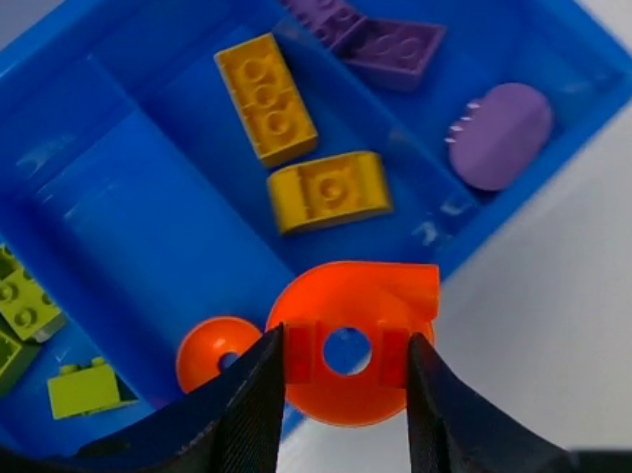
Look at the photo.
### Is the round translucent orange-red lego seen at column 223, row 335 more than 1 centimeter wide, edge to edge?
Yep.

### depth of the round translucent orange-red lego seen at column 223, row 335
28.6 centimeters.

